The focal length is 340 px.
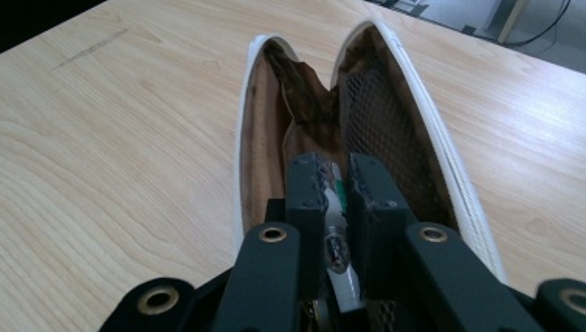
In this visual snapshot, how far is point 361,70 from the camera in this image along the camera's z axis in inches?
8.22

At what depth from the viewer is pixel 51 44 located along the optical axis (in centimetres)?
37.2

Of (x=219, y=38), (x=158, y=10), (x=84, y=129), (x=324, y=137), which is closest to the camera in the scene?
(x=324, y=137)

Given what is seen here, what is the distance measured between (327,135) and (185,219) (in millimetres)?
122

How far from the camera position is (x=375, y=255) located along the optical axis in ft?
0.252

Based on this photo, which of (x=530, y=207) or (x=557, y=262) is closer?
(x=557, y=262)

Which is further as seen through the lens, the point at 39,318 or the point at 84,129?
the point at 84,129

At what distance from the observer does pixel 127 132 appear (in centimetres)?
29.0

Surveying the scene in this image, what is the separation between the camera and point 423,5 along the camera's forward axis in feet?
5.072

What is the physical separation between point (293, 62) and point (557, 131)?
0.223 metres

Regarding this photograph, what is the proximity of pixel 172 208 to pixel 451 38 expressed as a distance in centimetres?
31.6

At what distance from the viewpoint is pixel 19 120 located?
0.305 metres

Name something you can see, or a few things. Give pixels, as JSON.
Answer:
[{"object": "open white case", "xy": [400, 117]}]

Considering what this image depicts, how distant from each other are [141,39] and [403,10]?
1.468m

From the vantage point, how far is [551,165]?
246mm

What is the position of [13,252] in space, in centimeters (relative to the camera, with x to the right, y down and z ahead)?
(-18.7, 5.8, 23.2)

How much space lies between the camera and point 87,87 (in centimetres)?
32.7

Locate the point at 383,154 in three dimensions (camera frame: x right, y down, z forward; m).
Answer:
(0.046, -0.006, 0.170)
